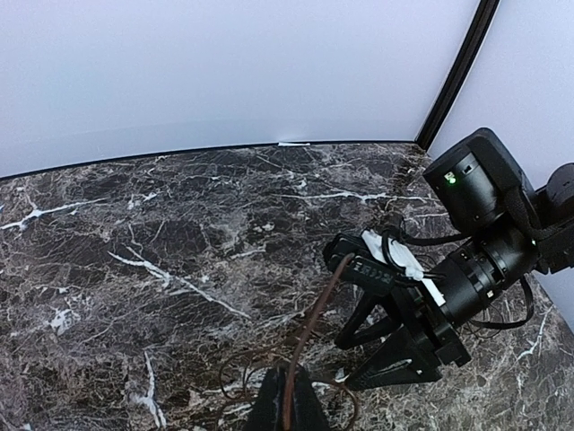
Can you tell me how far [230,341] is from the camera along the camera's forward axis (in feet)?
0.885

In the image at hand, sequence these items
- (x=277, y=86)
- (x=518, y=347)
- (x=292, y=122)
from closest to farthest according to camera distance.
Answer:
1. (x=518, y=347)
2. (x=277, y=86)
3. (x=292, y=122)

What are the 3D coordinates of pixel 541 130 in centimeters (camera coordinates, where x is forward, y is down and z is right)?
(43.8, -17.0, 51.7)

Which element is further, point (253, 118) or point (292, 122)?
point (292, 122)

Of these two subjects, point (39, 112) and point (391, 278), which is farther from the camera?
point (39, 112)

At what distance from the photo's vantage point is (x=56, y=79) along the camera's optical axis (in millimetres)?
309

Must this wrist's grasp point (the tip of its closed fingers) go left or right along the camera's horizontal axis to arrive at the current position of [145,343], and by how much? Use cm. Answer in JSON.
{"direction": "left", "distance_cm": 12.5}

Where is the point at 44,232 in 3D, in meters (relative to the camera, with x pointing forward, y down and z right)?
(0.296, 0.018, -0.284)

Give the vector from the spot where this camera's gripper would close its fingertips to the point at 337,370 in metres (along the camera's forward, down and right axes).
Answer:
(0.177, 0.094, 0.054)

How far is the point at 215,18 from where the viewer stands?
0.351m

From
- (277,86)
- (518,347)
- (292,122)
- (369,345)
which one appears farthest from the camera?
(292,122)

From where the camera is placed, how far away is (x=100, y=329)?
9.61 inches

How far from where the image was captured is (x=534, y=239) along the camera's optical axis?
0.171 m

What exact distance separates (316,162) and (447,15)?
0.422 metres

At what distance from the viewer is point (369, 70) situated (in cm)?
51.2

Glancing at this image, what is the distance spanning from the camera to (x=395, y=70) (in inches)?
20.98

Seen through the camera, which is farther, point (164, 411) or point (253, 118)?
point (253, 118)

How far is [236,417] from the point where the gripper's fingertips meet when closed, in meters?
0.177

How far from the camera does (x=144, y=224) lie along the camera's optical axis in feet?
1.122

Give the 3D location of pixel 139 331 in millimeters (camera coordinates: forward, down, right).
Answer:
(254, 107, -131)

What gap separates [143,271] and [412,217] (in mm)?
394

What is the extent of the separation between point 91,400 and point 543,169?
0.770 m

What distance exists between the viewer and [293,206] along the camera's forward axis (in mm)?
418

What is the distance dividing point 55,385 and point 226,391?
0.158 metres

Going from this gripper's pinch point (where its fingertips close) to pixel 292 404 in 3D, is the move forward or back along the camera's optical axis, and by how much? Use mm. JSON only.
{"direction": "back", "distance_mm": 19}

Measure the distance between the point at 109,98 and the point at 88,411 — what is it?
38.5 cm

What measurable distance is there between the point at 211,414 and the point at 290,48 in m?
0.480
